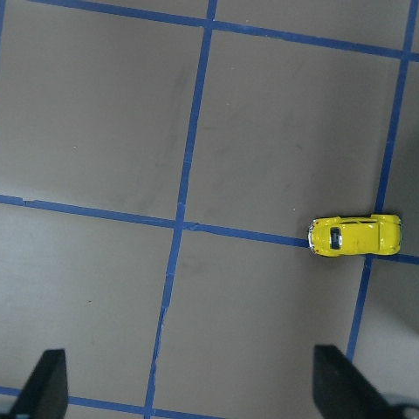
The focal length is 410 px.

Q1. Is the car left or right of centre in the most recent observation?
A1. right

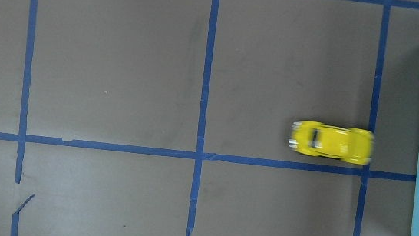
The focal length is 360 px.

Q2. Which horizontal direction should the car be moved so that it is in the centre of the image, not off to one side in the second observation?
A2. left

